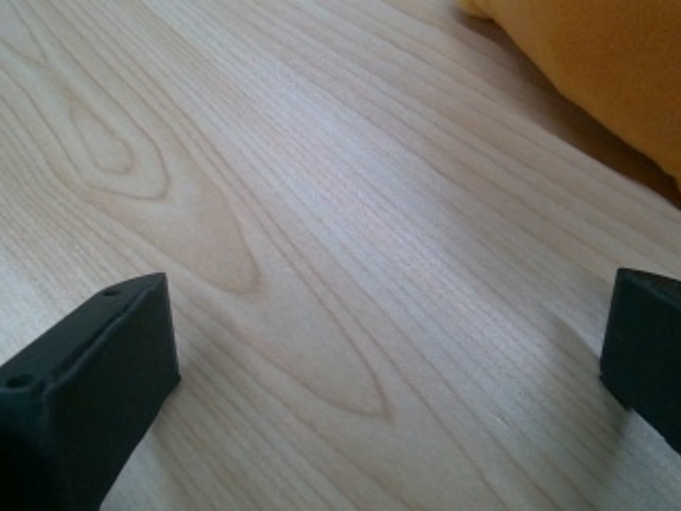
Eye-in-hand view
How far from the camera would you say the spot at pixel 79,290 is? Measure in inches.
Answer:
4.3
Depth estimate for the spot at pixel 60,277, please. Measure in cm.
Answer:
11.0
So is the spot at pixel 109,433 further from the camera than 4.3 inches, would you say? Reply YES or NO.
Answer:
NO
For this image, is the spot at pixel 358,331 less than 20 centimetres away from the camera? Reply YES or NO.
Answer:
YES
